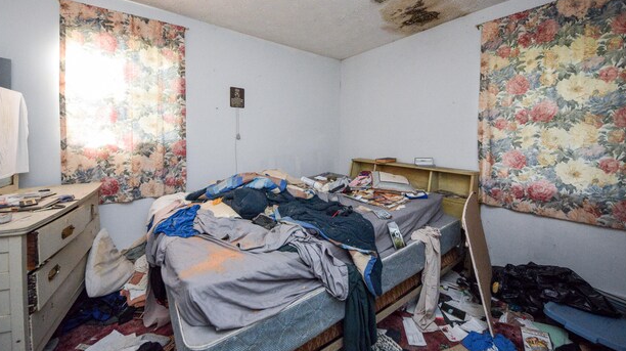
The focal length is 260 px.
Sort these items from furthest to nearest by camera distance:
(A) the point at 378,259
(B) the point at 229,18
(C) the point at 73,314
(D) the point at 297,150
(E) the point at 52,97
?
(D) the point at 297,150, (B) the point at 229,18, (E) the point at 52,97, (C) the point at 73,314, (A) the point at 378,259

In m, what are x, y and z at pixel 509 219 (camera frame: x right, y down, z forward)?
(1.91, 0.42, 2.52)

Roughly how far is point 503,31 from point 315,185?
2326mm

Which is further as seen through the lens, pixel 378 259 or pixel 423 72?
pixel 423 72

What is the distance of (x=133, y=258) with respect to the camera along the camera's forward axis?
2479 mm

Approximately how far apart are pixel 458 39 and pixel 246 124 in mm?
2589

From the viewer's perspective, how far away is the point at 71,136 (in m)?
2.26

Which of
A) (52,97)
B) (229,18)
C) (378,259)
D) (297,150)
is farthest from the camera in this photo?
(297,150)

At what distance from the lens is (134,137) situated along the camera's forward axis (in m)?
2.50

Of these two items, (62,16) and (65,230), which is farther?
(62,16)

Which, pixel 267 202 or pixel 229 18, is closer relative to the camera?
pixel 267 202

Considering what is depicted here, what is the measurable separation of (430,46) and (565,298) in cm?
269

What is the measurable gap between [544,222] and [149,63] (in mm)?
3956

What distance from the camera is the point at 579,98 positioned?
206 centimetres

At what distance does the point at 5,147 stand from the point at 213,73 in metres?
1.84

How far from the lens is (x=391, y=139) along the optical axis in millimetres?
3515

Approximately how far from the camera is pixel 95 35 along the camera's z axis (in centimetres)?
229

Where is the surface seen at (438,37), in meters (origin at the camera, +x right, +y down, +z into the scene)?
(1.42, -1.57, 2.95)

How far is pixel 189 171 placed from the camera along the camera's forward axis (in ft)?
9.57

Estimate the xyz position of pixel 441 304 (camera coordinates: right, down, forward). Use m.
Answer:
(1.03, 1.03, 2.09)

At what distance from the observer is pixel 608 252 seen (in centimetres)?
204

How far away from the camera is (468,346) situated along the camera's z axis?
1658 mm

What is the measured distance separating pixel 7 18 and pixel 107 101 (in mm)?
825
